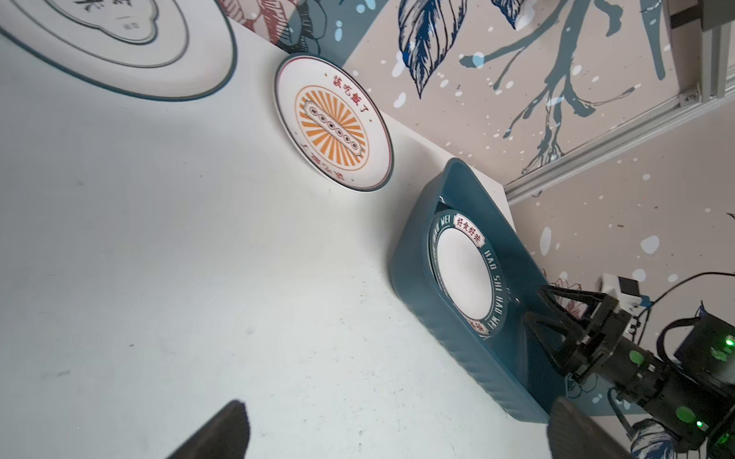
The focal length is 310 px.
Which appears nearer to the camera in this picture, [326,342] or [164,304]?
[164,304]

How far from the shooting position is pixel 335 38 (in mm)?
420

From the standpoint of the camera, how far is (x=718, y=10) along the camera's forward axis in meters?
0.245

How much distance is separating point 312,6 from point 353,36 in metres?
0.060

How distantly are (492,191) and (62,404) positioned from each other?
0.725m

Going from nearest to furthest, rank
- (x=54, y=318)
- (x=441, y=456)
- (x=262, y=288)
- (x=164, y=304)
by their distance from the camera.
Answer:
(x=54, y=318)
(x=164, y=304)
(x=262, y=288)
(x=441, y=456)

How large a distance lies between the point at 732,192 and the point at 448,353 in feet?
1.936

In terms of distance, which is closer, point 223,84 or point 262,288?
point 262,288

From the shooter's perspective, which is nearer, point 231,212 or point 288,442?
point 288,442

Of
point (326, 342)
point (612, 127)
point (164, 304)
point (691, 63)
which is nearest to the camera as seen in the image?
point (164, 304)

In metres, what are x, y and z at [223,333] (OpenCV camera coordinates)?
(-0.106, 0.073, 0.246)

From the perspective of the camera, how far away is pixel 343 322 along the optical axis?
320 mm

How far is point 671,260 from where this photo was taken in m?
0.546

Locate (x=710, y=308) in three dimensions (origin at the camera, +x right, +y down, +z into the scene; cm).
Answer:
(60.6, 13.0, 49.5)

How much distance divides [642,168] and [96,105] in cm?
85.6

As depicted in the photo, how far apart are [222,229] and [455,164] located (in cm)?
33.1

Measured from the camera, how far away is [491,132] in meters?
0.623

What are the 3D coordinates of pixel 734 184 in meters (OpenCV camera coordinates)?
(0.655, -0.076, 0.499)

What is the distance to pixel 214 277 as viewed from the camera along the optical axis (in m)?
0.256

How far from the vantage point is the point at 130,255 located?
0.745 ft

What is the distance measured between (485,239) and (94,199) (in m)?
0.473

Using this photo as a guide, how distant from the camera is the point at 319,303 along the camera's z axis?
30.9 centimetres

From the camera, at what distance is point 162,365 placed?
0.216 meters
